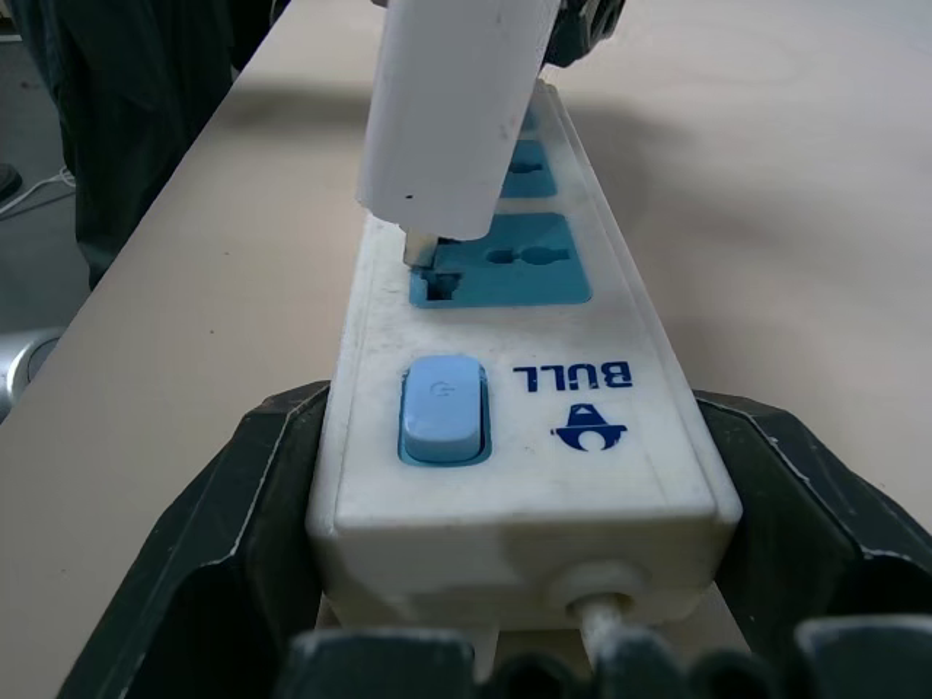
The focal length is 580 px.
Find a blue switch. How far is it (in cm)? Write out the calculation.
Location: (441, 404)
Edge pixels: (402, 409), (481, 409)
Size in pixels = 481 - 402 = 79 px
Physical size ≈ 1.0 cm
Depth = focal length · physical size / size in pixels = 580 · 1.0 / 79 = 7.3 cm
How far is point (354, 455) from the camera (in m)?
0.073
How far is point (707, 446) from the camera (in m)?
0.073
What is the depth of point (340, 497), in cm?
6.9
